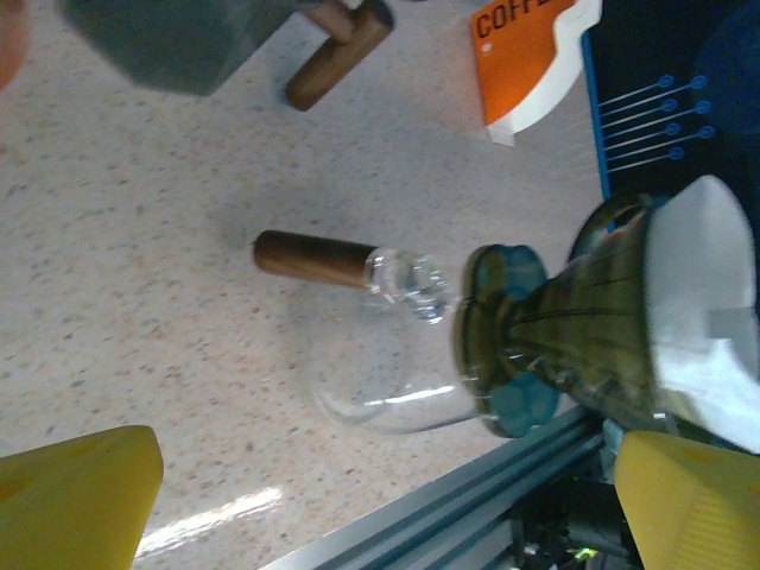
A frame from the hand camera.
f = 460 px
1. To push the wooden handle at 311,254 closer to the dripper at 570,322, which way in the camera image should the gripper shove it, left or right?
right
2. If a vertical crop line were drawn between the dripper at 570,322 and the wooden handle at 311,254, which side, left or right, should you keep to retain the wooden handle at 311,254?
left
